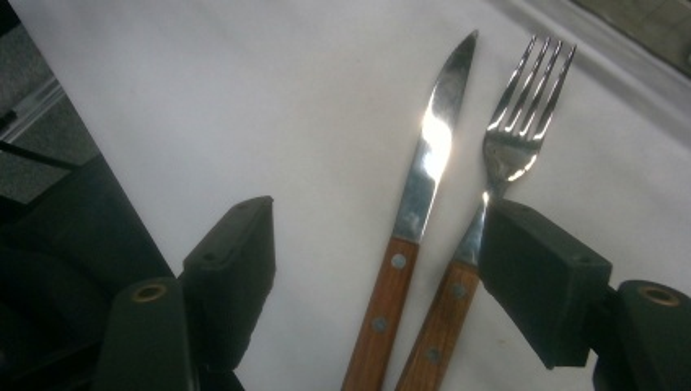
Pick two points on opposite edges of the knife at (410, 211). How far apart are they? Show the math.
True span ≈ 1.4 cm
Edge pixels: (398, 208), (428, 217)
Span in pixels = √((428 − 398)² + (217 − 208)²) = 31 px
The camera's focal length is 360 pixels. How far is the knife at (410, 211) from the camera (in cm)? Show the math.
Distance = focal length × true span / span in pixels = 360 × 1.4 / 31 = 16.3 cm
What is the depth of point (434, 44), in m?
0.181
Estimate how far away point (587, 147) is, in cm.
15.6
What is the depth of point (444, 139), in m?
0.167
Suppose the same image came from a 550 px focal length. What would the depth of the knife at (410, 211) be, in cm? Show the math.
Distance = focal length × true span / span in pixels = 550 × 1.4 / 31 = 24.8 cm
